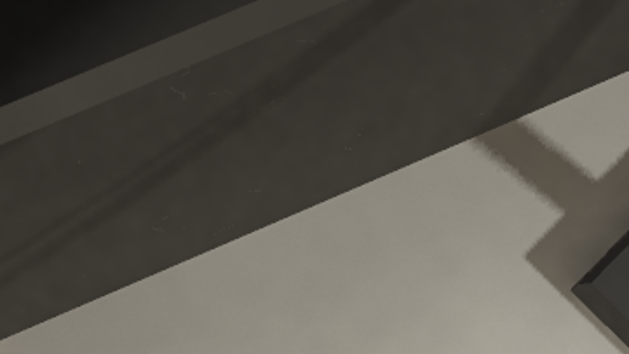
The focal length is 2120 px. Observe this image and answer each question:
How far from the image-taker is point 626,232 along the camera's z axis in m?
0.575

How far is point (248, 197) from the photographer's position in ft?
1.669

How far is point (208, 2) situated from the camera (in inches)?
22.70

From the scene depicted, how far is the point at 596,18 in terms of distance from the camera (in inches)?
18.93

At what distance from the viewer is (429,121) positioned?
0.518 metres
